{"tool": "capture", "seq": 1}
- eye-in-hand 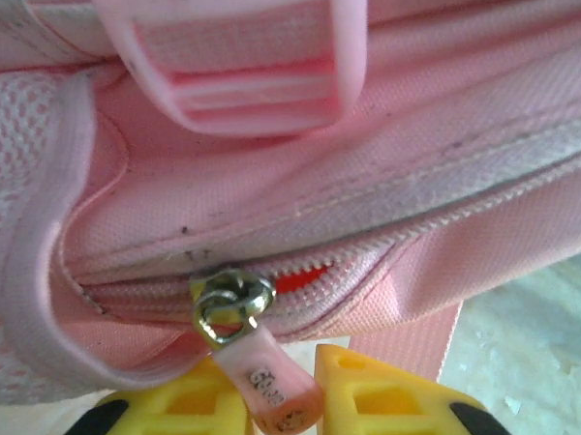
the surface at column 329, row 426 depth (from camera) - 6 cm
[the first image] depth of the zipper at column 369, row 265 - 6 cm
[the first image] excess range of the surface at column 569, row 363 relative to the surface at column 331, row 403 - 28 cm
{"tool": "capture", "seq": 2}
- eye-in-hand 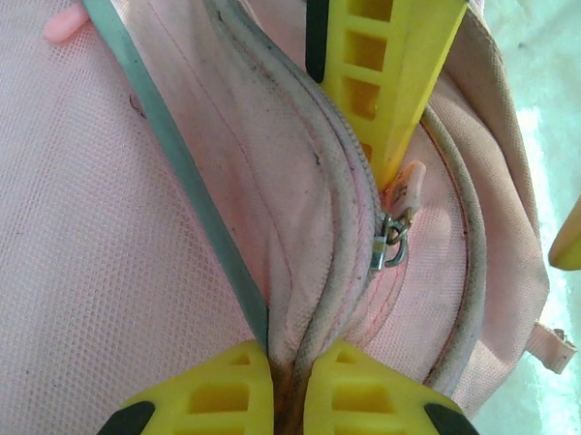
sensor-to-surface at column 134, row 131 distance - 12 cm
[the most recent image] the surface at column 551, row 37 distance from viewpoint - 21 cm
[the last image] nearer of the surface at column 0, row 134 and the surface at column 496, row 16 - the surface at column 0, row 134
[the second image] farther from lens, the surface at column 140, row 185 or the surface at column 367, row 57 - the surface at column 140, row 185
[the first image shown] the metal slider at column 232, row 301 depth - 6 cm
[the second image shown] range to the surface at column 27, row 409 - 10 cm
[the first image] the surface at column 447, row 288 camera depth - 7 cm
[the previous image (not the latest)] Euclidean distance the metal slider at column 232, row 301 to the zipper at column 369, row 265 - 2 cm
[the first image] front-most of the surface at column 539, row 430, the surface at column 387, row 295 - the surface at column 387, row 295
